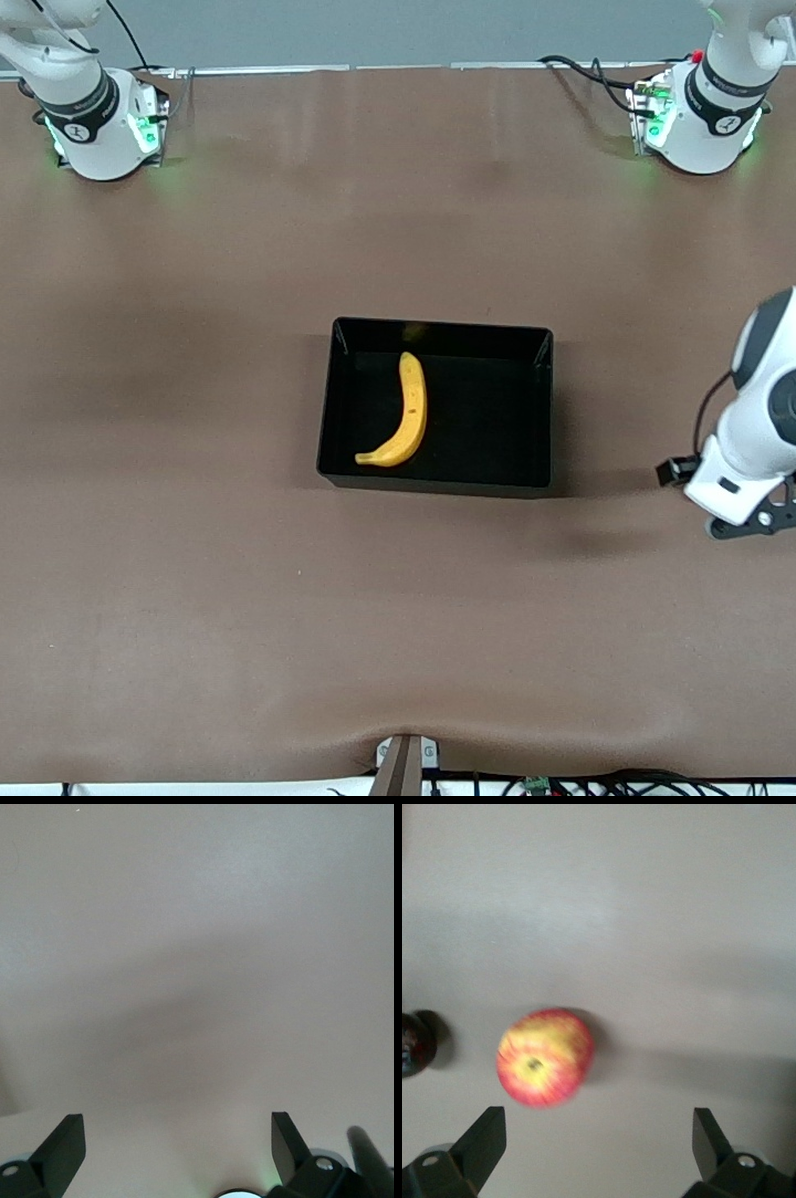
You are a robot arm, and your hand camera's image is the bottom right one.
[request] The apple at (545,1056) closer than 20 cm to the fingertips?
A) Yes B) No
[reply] A
